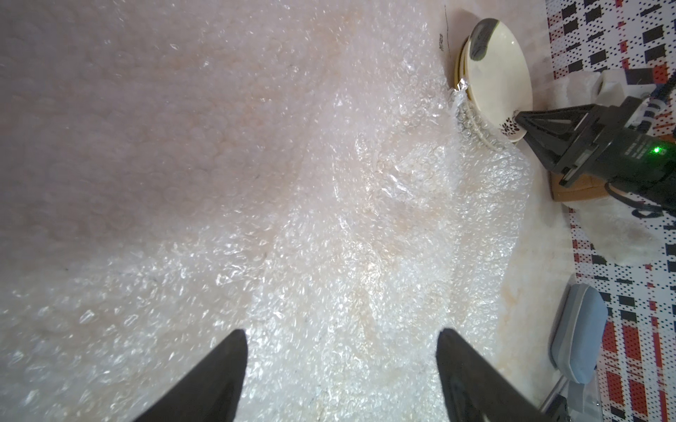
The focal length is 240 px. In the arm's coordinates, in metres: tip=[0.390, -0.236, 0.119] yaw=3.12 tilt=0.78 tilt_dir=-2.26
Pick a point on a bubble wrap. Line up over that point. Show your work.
Bubble wrap: at (252, 174)
Spot straight below the gripper: (271, 293)
Gap right in the image: about -0.019 m
Gap up in the image: about 0.083 m
Image right, in the arm's axes = (cos(yaw), sin(yaw)) = (cos(3.12), sin(3.12)) = (-1.000, 0.022)
Image up, in the arm's axes = (-sin(yaw), cos(yaw)) = (-0.022, -1.000)
Move = gap right * image right + gap up * image up = -0.019 * (-1.000, 0.022) + 0.083 * (-0.022, -1.000) = (0.017, -0.083) m
Goal = tip + move = (0.390, -0.236) + (0.017, -0.083) = (0.407, -0.319) m
Distance to move = sqrt(0.017^2 + (-0.083)^2) = 0.085 m
Lined up already (within 0.02 m)? 0.085 >= 0.02, so no
